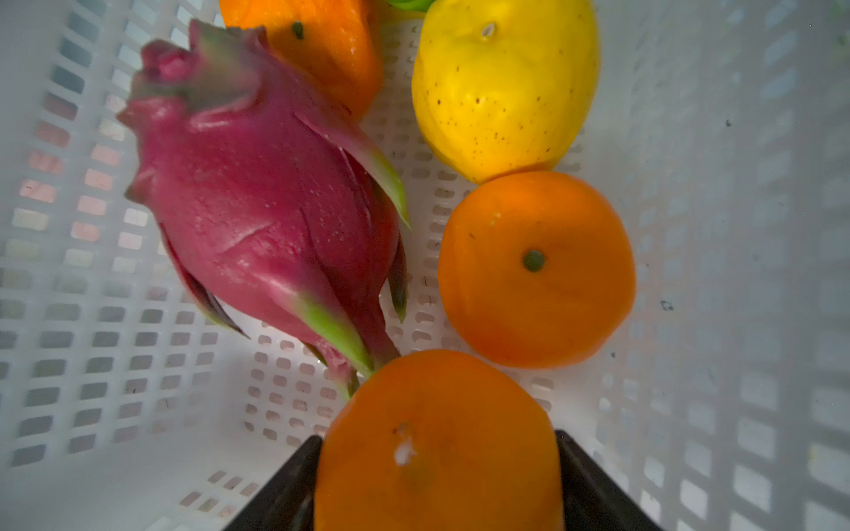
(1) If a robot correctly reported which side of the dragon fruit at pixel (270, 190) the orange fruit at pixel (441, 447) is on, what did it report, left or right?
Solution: right
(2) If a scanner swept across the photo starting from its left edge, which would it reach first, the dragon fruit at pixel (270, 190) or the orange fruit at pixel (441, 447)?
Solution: the dragon fruit
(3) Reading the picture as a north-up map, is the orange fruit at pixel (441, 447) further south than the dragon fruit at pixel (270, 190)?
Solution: yes
